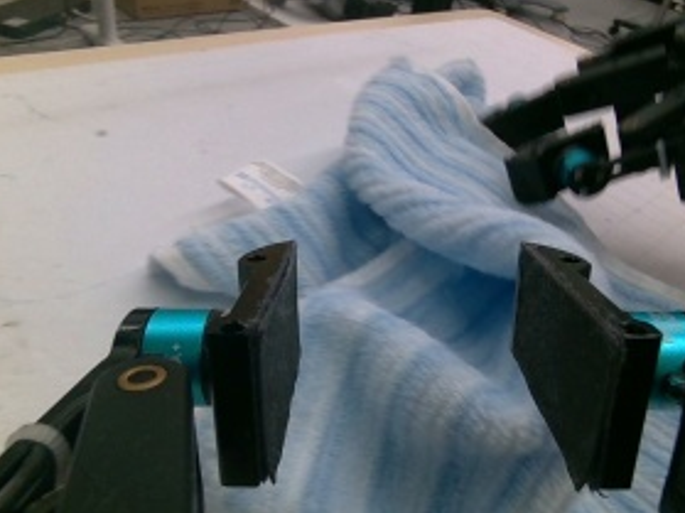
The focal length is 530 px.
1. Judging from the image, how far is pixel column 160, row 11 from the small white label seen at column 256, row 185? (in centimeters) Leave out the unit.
230.6
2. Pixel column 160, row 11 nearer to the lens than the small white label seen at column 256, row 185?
No
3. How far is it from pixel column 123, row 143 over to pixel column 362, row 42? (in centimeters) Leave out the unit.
27.3
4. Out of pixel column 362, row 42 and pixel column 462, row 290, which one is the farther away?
pixel column 362, row 42
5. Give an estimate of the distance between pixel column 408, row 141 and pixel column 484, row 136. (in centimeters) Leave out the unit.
4.1
